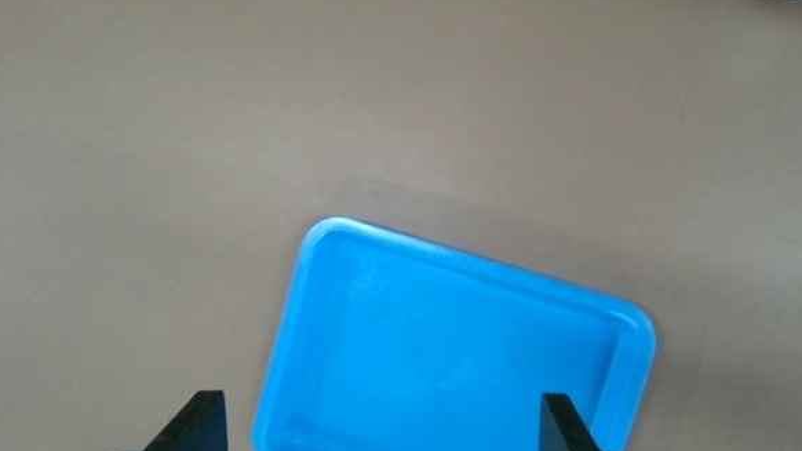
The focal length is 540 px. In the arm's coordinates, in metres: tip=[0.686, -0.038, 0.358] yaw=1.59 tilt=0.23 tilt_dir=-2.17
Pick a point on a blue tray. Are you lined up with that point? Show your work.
Blue tray: pixel (419, 351)
Spot straight below the gripper: (476, 299)
Gap right in the picture ≈ -0.057 m
Gap up in the picture ≈ -0.050 m
Picture right, in the arm's axes = (cos(yaw), sin(yaw)) = (cos(1.59), sin(1.59)) = (-0.019, 1.000)
Picture up, in the arm's axes = (-sin(yaw), cos(yaw)) = (-1.000, -0.019)
Move = gap right × picture right + gap up × picture up = -0.057 × (-0.019, 1.000) + (-0.050) × (-1.000, -0.019) = (0.051, -0.056) m
New position = tip + move = (0.686, -0.038) + (0.051, -0.056) = (0.737, -0.094) m
Length of the move = √(0.051² + (-0.056)²) = 0.076 m
Lined up (within 0.02 m)? 0.076 ≥ 0.02, so no
